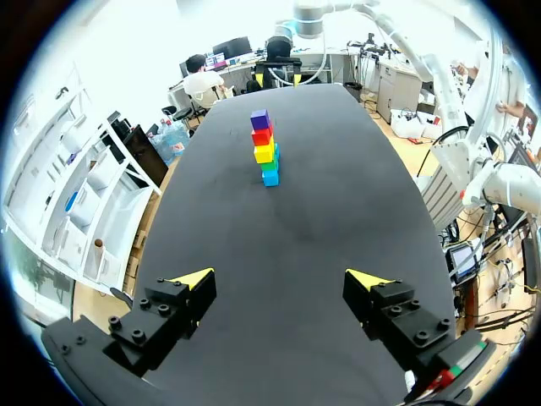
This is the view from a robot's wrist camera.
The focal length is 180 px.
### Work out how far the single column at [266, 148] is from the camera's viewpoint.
approximately 0.34 m

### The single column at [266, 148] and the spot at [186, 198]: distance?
approximately 0.26 m

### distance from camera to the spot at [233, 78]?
approximately 2.23 m

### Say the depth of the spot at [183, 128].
approximately 1.91 m

